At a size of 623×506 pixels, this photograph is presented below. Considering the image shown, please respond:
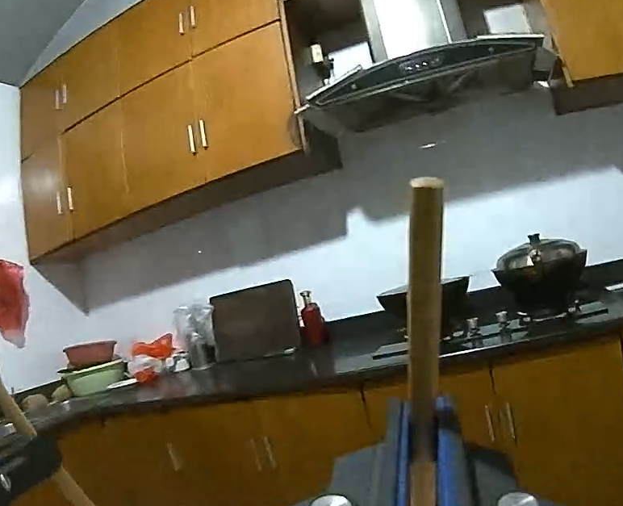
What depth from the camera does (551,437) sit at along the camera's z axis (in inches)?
46.24

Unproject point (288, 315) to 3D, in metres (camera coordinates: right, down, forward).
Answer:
(-0.097, 0.255, 2.030)

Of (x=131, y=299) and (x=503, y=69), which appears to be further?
(x=131, y=299)

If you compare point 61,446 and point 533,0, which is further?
point 61,446

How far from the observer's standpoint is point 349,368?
144.2cm

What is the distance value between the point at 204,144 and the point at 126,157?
411 millimetres

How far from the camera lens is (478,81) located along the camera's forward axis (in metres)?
1.586

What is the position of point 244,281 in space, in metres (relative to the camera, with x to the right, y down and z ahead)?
(-0.293, 0.119, 2.161)

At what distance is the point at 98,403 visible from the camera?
1.818 meters

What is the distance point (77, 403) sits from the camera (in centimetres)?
195.3

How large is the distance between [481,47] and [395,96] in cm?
35.8

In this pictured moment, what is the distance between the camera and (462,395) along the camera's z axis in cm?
127.3

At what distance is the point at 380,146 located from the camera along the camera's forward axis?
193.9 centimetres

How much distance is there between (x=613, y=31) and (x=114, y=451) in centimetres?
236.4

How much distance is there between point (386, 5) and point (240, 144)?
2.357ft

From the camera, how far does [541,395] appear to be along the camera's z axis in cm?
118.7

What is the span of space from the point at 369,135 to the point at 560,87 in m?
0.777

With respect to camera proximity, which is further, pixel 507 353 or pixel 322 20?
pixel 322 20

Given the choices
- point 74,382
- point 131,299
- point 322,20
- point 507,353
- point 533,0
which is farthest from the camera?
point 131,299

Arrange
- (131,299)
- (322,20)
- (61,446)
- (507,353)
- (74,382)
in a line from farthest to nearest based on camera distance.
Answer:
(131,299) > (74,382) > (322,20) > (61,446) > (507,353)

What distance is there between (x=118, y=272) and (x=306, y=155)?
1311 mm

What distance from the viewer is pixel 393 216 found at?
191.4 centimetres

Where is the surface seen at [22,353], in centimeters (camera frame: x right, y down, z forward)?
(-143.9, 44.2, 208.8)
